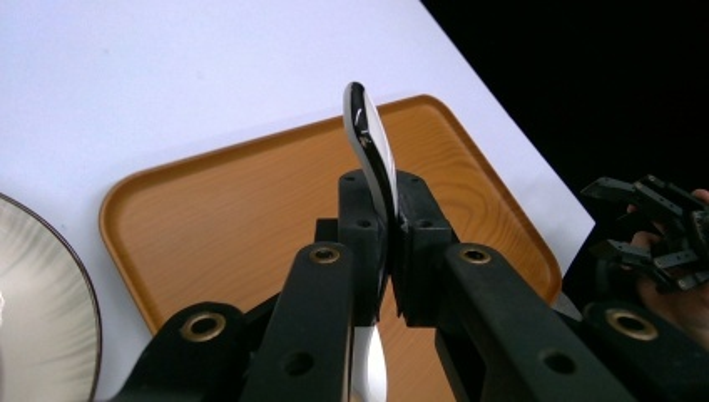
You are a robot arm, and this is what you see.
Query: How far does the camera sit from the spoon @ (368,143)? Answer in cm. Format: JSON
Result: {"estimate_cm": 8.8}
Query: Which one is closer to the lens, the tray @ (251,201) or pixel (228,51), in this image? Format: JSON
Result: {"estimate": "tray @ (251,201)"}
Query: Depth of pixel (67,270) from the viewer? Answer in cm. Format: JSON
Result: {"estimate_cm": 17.0}
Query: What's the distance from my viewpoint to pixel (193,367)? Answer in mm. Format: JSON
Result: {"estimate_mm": 49}
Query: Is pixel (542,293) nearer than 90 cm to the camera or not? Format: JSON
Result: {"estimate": true}
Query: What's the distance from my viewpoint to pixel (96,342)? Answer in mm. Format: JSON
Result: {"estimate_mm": 162}
